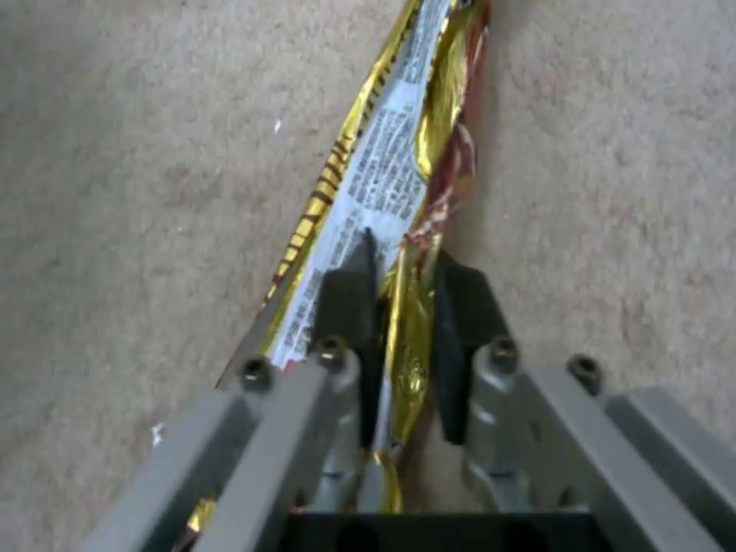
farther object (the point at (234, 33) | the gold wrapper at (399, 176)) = the point at (234, 33)
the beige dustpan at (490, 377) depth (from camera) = not in the image
